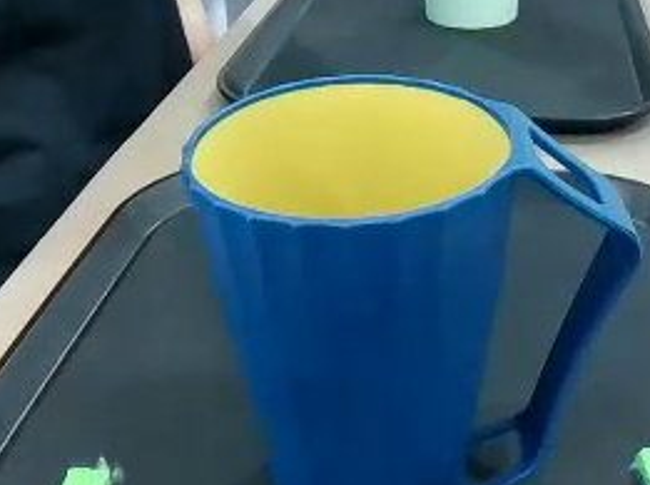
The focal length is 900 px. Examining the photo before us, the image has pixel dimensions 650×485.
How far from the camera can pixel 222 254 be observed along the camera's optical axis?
19.4 cm

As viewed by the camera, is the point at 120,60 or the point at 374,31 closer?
the point at 120,60

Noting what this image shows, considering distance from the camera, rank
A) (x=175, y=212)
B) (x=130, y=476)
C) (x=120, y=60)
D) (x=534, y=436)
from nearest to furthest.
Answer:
(x=534, y=436), (x=130, y=476), (x=175, y=212), (x=120, y=60)

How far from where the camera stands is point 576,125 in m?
0.459

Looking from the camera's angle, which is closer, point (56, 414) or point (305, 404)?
point (305, 404)

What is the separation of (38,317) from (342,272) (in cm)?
19.3

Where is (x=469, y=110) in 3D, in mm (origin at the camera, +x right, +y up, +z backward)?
(35, 32, -213)

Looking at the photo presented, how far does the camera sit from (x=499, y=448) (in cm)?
27.4

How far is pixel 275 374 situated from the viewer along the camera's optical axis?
0.679 feet

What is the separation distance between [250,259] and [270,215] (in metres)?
0.014

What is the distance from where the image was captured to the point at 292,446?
222mm

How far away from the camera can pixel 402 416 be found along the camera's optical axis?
20.8 cm

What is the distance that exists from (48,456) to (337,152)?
14.2 centimetres

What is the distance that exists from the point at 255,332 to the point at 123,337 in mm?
148

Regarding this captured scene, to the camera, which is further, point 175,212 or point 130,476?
point 175,212

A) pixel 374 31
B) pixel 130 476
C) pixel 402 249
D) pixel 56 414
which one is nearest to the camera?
pixel 402 249

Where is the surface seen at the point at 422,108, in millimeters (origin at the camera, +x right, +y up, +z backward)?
(24, 34, -223)

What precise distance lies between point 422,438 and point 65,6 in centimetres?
33.0

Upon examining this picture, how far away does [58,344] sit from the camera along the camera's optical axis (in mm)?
331

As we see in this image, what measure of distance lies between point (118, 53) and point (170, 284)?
0.622 feet

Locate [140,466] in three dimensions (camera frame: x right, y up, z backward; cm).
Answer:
(-5.9, -7.1, -27.8)

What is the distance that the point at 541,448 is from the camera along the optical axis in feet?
0.806

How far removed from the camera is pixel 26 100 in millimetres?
451
